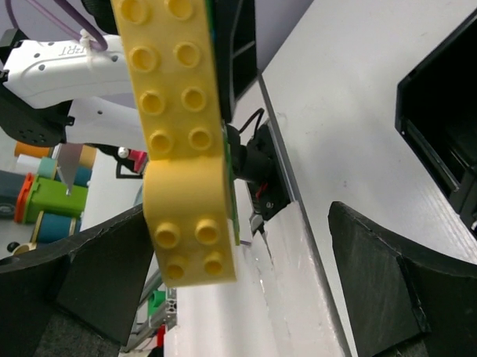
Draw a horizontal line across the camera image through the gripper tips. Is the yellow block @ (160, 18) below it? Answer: No.
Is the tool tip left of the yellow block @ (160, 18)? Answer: no
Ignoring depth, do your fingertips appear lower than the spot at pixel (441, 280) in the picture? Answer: No.
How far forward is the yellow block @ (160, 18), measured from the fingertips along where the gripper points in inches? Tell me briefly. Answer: That'd be 0.9 inches.
